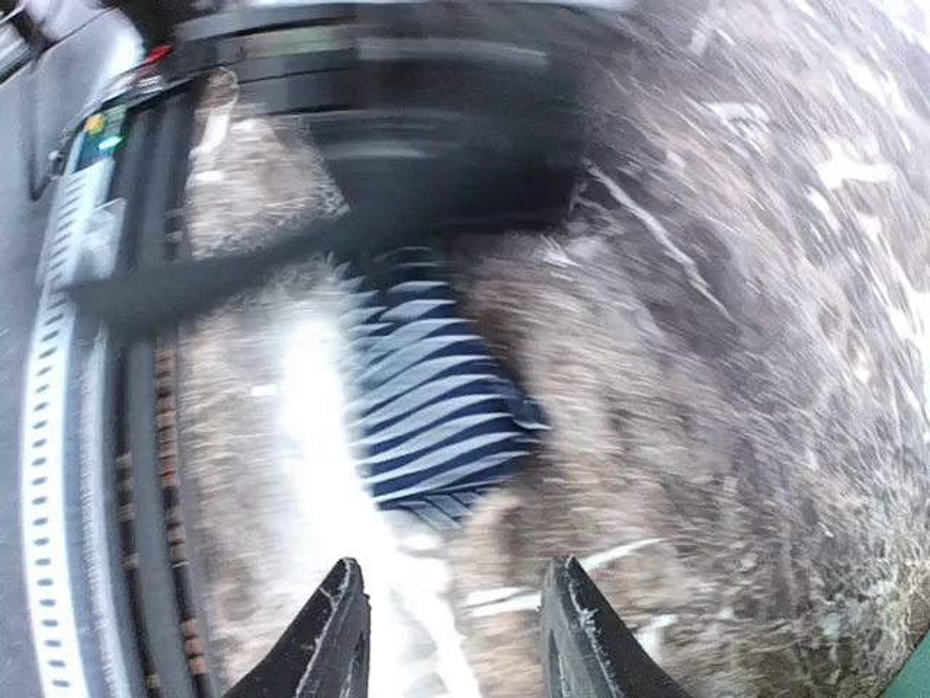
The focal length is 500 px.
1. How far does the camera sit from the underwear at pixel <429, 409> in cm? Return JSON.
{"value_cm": 17.2}
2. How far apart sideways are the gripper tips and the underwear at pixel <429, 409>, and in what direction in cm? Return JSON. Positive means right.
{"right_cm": -0.9}
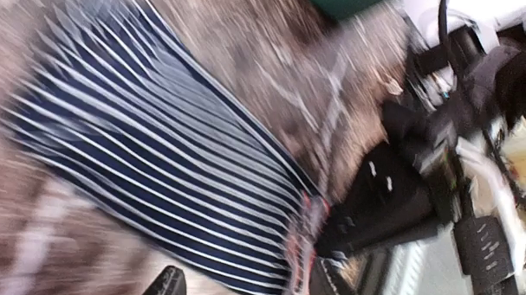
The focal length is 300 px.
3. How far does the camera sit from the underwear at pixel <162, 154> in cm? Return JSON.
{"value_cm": 16.1}
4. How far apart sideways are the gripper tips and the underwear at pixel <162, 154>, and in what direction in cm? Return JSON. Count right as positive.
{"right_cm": -4.7}
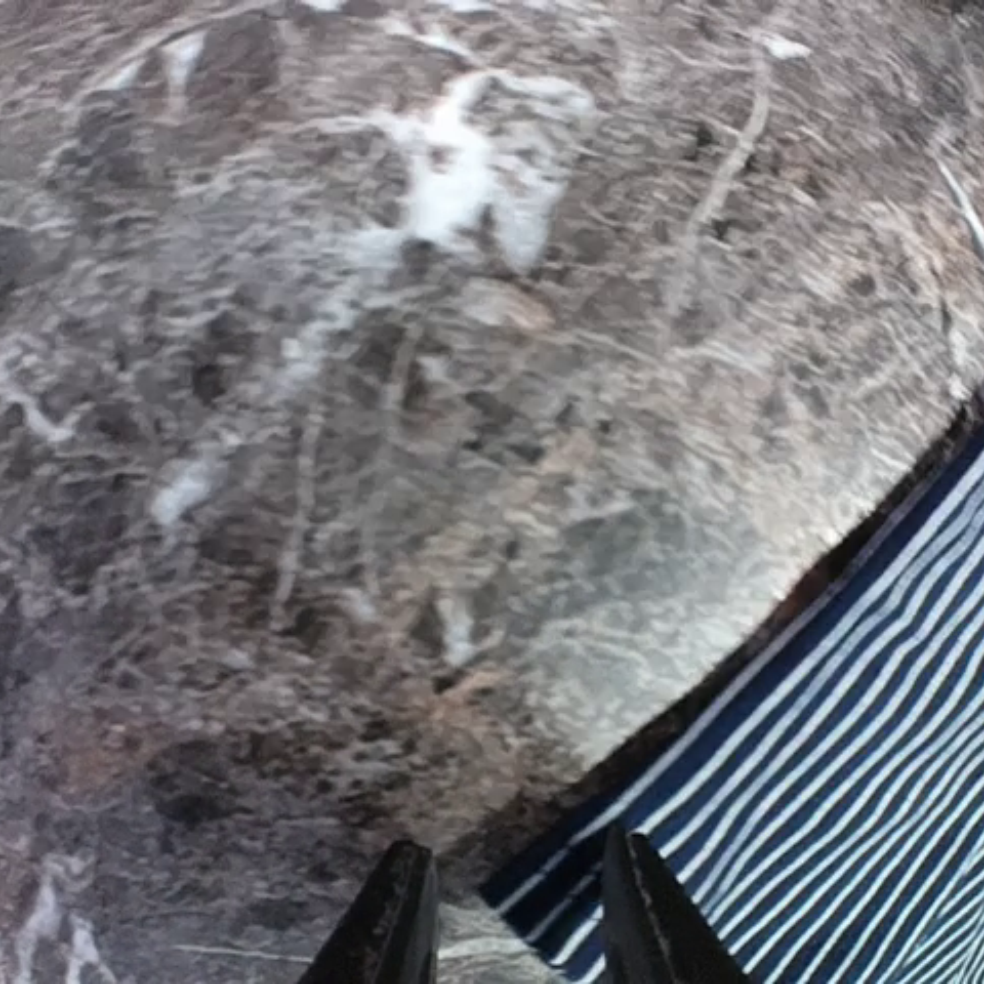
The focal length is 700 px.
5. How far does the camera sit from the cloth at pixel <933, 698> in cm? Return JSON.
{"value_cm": 11.5}
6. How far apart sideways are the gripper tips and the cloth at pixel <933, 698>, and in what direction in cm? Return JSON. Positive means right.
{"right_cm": 8.0}
